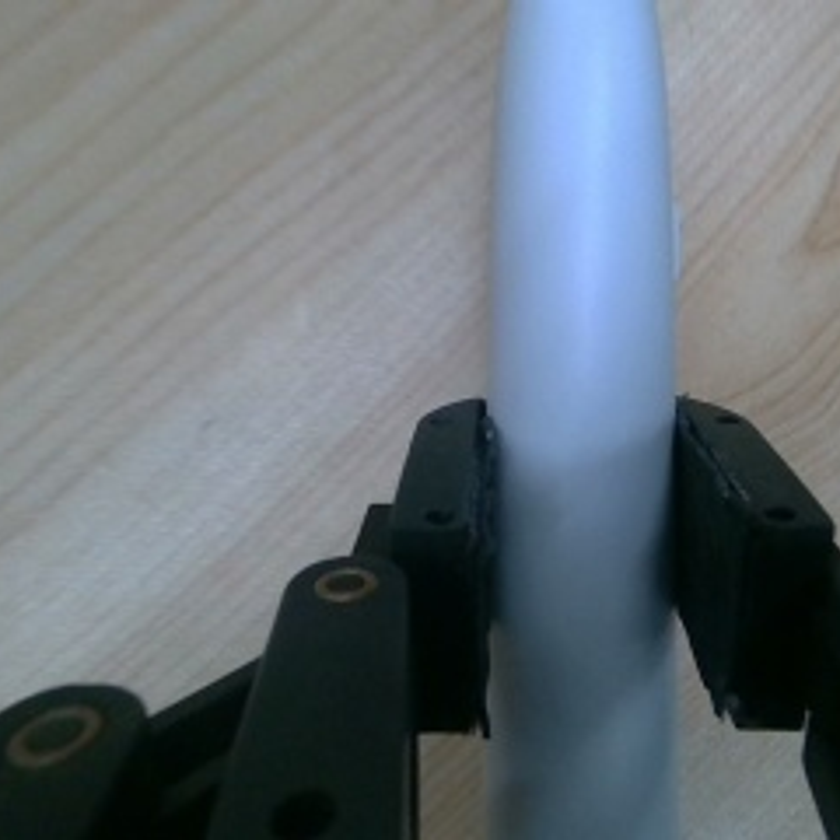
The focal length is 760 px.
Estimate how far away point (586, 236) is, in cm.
9.4
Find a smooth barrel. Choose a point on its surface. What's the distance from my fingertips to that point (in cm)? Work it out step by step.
Where the fingertips would meet: pixel (565, 470), depth ≈ 11.4 cm
Smooth barrel: pixel (579, 768), depth ≈ 9.0 cm
Forward = object depth - fingertip depth = 9.0 - 11.4 = -2.4 cm
Right of the fingertips ≈ 0.0 cm
Down from the fingertips ≈ 3.4 cm
Distance = sqrt(forward^2 + right^2 + down^2) = sqrt((-2.4)^2 + 0.0^2 + 3.4^2) = 4.2 cm
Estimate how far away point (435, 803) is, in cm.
12.0
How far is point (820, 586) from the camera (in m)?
0.07
